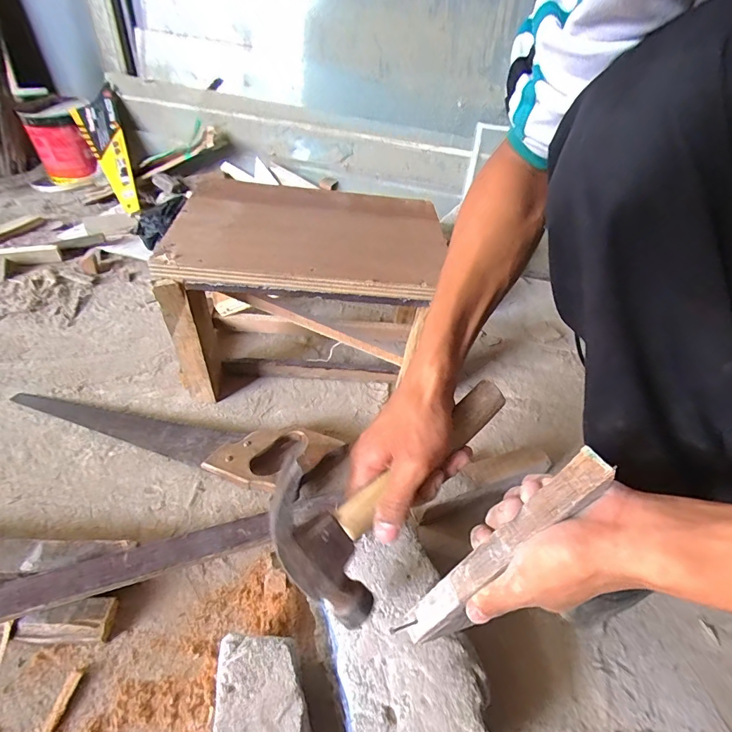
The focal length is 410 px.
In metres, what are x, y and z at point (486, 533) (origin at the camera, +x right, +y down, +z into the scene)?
(0.087, 0.121, 0.293)

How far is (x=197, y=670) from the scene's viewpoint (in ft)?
1.14

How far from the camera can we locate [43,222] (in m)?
0.83

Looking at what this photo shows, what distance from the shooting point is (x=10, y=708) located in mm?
320

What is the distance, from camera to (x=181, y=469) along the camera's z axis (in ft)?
1.57

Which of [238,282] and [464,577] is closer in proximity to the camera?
[464,577]

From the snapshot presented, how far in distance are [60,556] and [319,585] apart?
0.28m

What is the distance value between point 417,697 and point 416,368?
239 mm

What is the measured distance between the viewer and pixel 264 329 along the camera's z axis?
659 mm

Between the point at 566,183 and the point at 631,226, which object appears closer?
the point at 631,226

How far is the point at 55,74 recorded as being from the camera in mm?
1074

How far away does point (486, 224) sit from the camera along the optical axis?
345 mm

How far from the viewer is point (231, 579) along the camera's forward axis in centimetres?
40.3

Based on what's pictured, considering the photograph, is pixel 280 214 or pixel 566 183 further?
pixel 280 214

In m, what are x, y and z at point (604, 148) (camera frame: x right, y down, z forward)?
(0.122, -0.111, 0.208)

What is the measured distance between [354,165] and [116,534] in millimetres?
828

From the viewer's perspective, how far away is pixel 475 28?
2.631ft

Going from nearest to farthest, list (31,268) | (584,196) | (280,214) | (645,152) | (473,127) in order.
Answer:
(645,152) < (584,196) < (280,214) < (31,268) < (473,127)

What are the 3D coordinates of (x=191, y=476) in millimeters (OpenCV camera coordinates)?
(-204, 129, 477)

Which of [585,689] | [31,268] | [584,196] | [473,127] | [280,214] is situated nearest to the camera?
[584,196]

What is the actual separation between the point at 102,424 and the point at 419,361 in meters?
0.42

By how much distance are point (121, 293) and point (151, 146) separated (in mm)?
428

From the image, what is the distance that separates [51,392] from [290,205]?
15.80 inches
